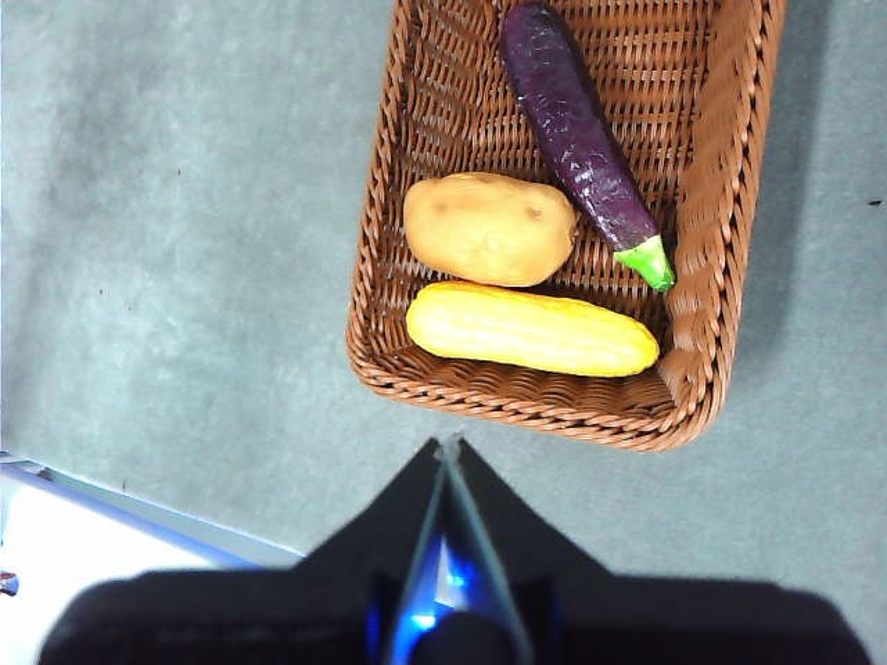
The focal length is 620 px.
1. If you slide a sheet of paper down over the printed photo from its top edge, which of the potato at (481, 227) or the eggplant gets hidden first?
the eggplant
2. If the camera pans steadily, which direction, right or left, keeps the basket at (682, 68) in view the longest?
right
